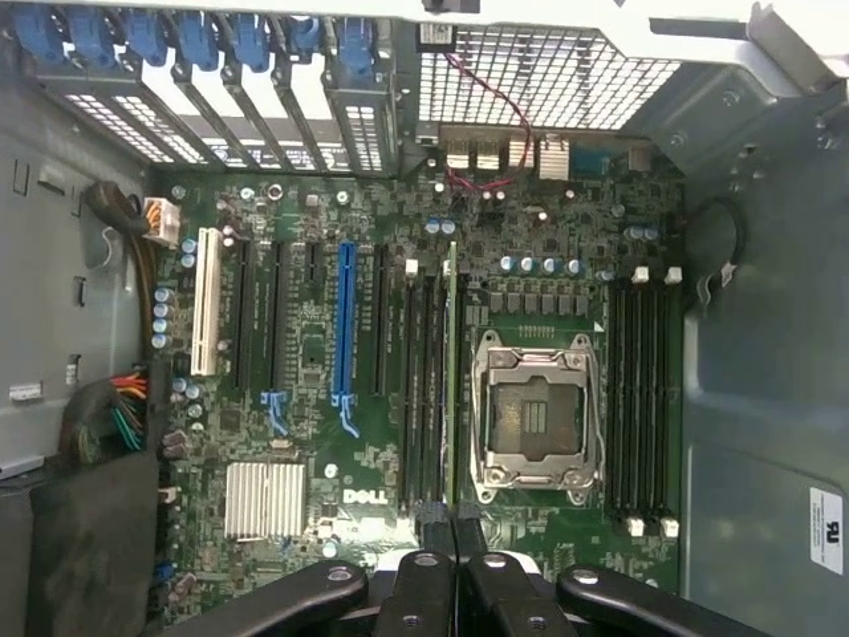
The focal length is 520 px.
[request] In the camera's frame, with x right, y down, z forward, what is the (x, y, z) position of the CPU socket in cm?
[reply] (6.8, 5.7, 31.4)
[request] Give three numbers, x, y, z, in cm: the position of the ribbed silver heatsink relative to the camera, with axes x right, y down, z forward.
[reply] (-9.2, 10.2, 30.3)
